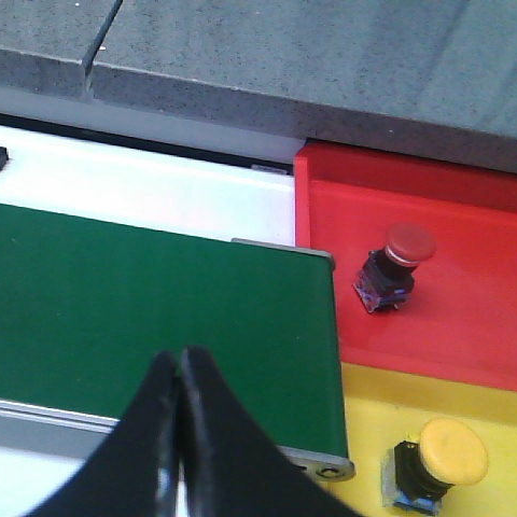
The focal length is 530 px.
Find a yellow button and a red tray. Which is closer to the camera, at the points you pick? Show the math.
Yellow button: at (452, 451), depth ≈ 29.1 cm
Red tray: at (457, 331), depth ≈ 43.2 cm
Depths: 29.1 < 43.2
Closer: yellow button
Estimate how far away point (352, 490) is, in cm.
34.4
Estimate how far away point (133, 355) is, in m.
0.317
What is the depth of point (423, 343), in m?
0.420
